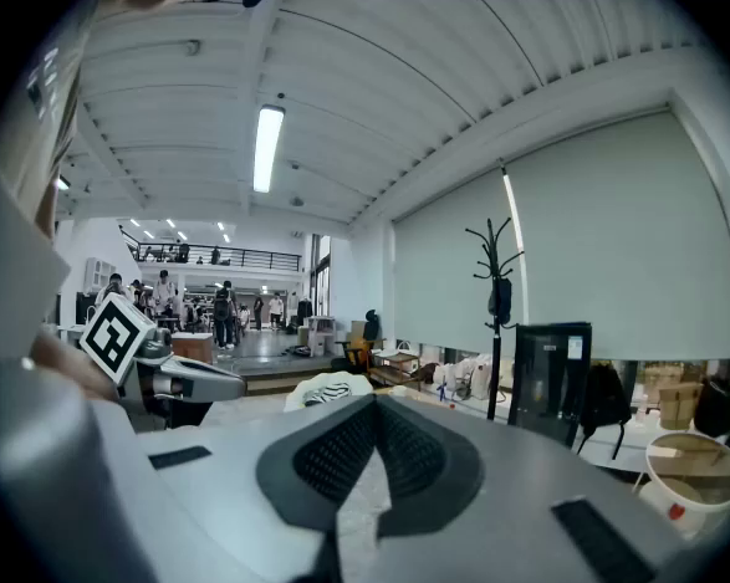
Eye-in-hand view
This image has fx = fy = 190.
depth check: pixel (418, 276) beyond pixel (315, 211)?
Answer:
No
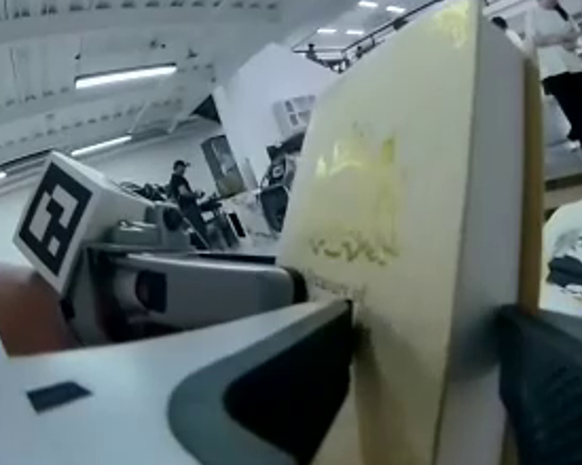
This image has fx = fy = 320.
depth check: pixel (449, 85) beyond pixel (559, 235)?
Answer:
No
